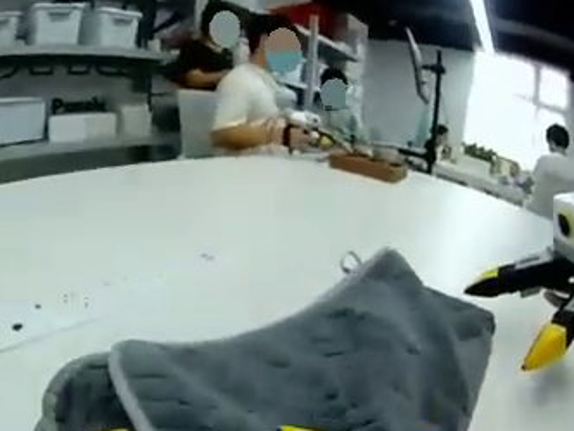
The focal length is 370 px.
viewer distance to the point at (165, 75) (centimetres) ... 264.8
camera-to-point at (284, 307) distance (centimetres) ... 33.5
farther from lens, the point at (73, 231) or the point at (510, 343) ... point at (73, 231)
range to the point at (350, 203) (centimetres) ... 81.7
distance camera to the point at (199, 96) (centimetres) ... 163.8
